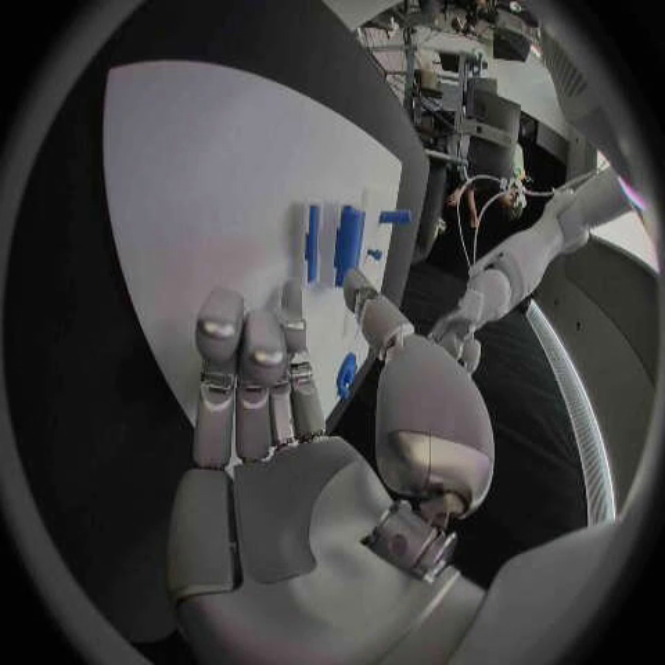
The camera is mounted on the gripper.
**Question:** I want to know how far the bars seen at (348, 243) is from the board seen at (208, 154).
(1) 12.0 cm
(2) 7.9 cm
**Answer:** 1

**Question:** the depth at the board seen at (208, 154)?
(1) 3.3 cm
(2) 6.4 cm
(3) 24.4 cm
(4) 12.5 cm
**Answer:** 2

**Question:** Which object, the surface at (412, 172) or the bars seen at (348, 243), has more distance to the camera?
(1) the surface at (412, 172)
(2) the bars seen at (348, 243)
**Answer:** 1

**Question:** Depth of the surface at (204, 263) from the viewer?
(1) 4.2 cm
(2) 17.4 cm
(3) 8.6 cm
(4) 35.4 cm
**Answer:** 3

